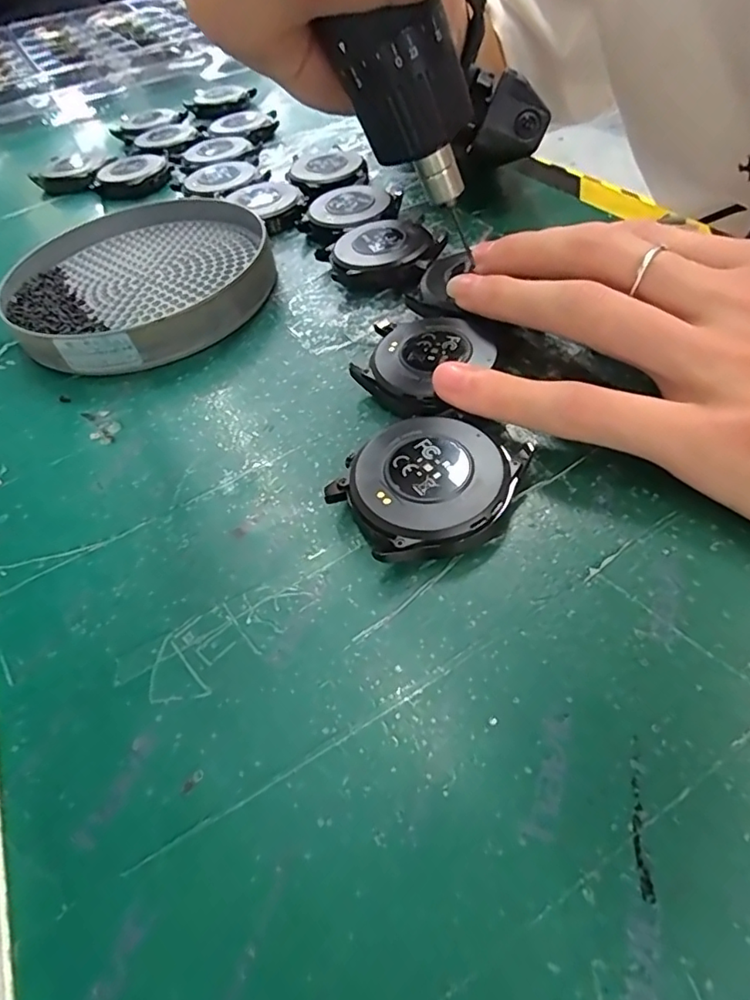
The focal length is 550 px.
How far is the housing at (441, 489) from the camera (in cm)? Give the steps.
Edge pixels: (324, 488), (519, 488)
Real size: about 5.5 cm
Apparent size = 519 - 324 = 195 px
Distance = focal length * real size / apparent size = 550 * 5.5 / 195 = 15.5 cm
